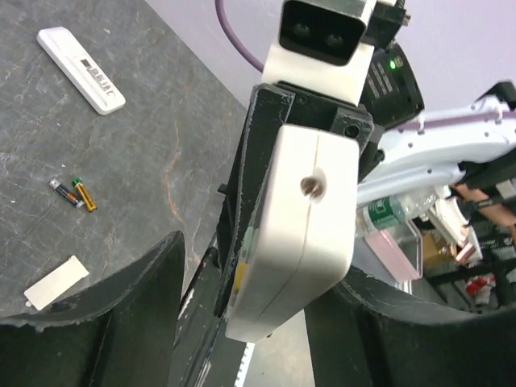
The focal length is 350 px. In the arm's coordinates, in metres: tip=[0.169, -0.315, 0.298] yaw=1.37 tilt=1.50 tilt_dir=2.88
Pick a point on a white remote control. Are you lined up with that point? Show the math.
White remote control: at (69, 56)
Going straight down, the gripper lands at: (47, 343)
Error right in the image ≈ -0.082 m, after correcting for the viewing angle (in raw pixels, the point is right of the landing spot)
Error up in the image ≈ 0.343 m
Image right, in the arm's axes = (cos(yaw), sin(yaw)) = (cos(1.37), sin(1.37)) = (0.199, 0.980)
Image up, in the arm's axes = (-sin(yaw), cos(yaw)) = (-0.980, 0.199)
Move = error right × image right + error up × image up = -0.082 × (0.199, 0.980) + 0.343 × (-0.980, 0.199) = (-0.352, -0.012) m
Target = tip + move = (0.169, -0.315) + (-0.352, -0.012) = (-0.183, -0.327) m
Distance to move = √((-0.352)² + (-0.012)²) = 0.352 m
Lined up (within 0.02 m)? 0.352 ≥ 0.02, so no
